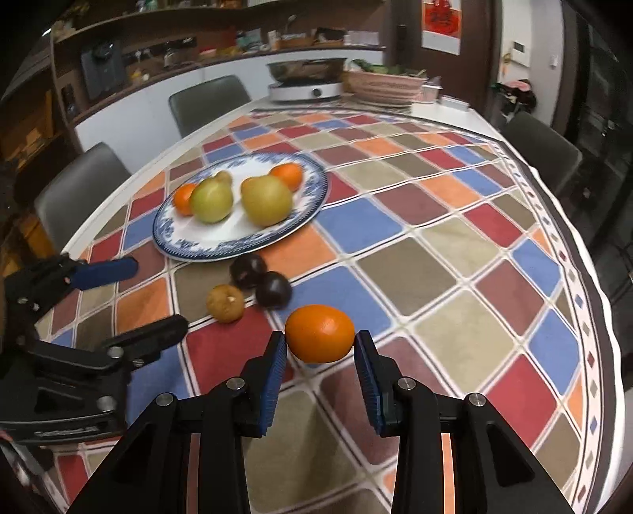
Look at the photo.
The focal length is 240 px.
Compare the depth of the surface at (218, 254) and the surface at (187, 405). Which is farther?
the surface at (218, 254)
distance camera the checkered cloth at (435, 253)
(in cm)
20.6 centimetres
